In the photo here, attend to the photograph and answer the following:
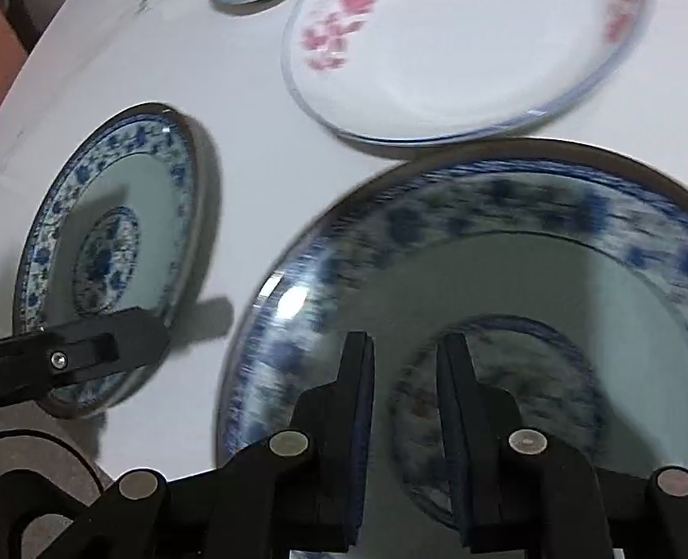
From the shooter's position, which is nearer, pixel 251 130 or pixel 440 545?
pixel 440 545

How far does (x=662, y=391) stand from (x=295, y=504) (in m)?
0.114

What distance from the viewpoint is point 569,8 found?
0.584 ft

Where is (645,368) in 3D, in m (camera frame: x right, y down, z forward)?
(0.090, 0.030, 0.128)

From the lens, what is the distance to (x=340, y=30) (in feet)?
0.761

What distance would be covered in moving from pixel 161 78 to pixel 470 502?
0.356 metres

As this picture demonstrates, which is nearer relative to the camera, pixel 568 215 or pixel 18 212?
pixel 568 215

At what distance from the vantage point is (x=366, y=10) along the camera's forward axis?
0.234 meters

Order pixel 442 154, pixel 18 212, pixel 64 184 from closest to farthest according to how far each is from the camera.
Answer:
pixel 442 154 < pixel 64 184 < pixel 18 212

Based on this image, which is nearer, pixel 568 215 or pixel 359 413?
pixel 359 413

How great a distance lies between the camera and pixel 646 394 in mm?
126

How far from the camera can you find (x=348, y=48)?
0.229m

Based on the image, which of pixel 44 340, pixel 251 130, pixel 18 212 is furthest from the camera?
pixel 18 212

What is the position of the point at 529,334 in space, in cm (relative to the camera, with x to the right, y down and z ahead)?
(5.9, 1.9, 15.1)

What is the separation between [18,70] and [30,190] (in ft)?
6.613

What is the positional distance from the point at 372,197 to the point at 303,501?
0.408 ft

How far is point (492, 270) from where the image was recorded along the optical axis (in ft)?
0.530

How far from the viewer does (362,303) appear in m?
0.181

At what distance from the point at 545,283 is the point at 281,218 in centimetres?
12.4

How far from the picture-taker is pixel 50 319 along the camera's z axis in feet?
0.958

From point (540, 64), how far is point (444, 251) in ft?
0.298

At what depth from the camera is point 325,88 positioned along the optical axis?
214 millimetres

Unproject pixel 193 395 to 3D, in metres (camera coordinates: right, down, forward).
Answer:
(-0.071, 0.055, 0.221)
